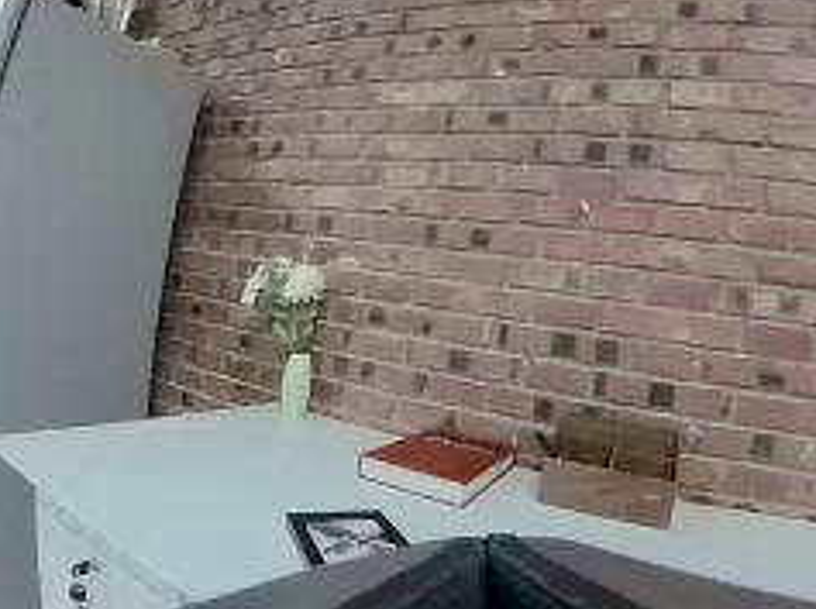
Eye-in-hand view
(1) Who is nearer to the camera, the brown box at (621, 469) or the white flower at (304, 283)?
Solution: brown box
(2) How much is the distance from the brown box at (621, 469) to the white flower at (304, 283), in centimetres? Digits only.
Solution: 66.1
